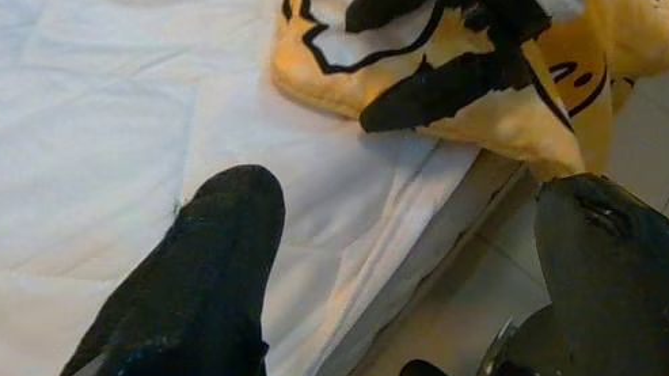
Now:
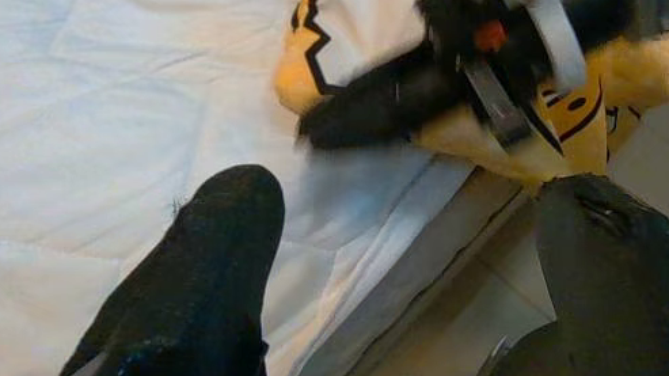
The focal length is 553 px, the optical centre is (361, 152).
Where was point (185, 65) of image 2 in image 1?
[168, 64]
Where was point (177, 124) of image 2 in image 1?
[164, 128]
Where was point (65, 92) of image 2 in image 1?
[41, 102]
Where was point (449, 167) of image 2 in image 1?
[454, 154]
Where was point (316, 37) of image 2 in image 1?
[312, 25]
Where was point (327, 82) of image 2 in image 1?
moved
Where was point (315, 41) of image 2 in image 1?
[311, 28]
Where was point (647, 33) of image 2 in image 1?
moved
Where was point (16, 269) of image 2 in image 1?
[2, 298]
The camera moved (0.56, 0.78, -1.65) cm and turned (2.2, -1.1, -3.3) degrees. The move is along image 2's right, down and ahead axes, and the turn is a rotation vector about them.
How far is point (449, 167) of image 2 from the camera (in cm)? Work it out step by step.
Match in image 1: (454, 154)
Lens distortion: small
Corrected for the turn = (454, 154) rotated by (-2.2, 1.1, 3.3) degrees = (464, 181)
Disparity in x = 464 - 449 = 15 px
Pixels from centre = 464 - 361 = 103 px
Depth = (focal length × move right - pixels from centre × move ahead) / disparity = (553 × 0.56 - 103 × (-1.65)) / 15 = (309.68 - (-169.95)) / 15 = 479.63 / 15 = 32.0 cm
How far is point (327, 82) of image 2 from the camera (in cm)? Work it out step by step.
Match in image 1: it moved, so can't triangulate
Depth by eye ≈ 28.5 cm
